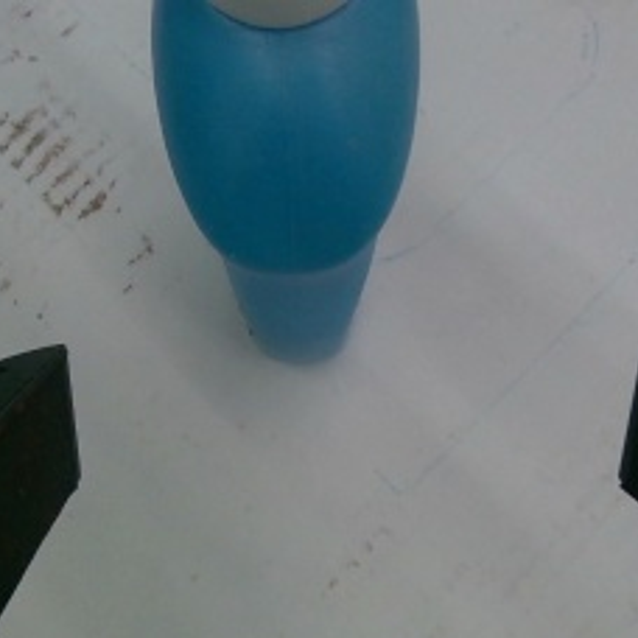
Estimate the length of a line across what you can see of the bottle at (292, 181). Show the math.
Real size ~ 4.4 cm
Edge pixels: (177, 181), (401, 181)
Apparent size = 401 - 177 = 224 px
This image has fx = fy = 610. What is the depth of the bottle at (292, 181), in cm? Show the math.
Distance = focal length * real size / apparent size = 610 * 4.4 / 224 = 12.0 cm
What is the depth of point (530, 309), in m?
0.267
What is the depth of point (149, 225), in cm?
28.0
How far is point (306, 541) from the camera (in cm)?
25.2
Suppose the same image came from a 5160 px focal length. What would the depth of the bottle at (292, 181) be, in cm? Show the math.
Distance = focal length * real size / apparent size = 5160 * 4.4 / 224 = 101.4 cm
